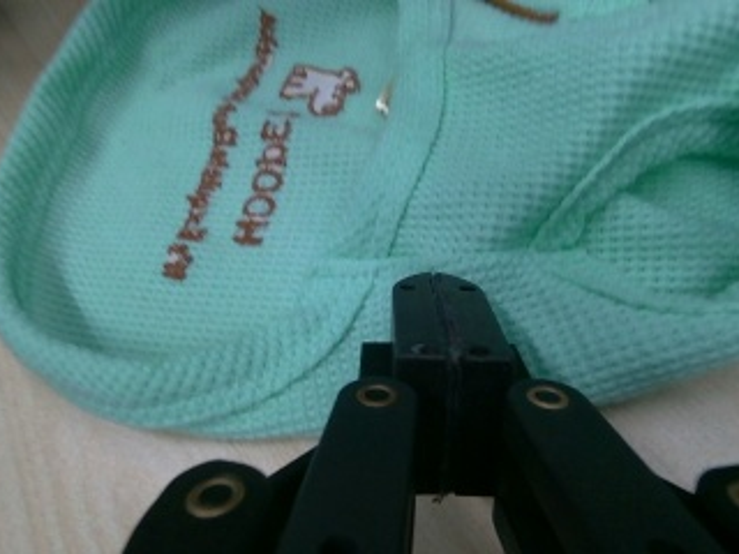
Relative to the camera, the spot at pixel (148, 370) sits at a depth of 102 millimetres.
The depth at the spot at pixel (100, 414) is 103 millimetres.
The photo places the spot at pixel (557, 139) at a depth of 105 millimetres.
The spot at pixel (56, 518) appears at a camera distance of 116 millimetres.
Relative to the camera, the spot at pixel (576, 317) sits at a depth of 96 millimetres.
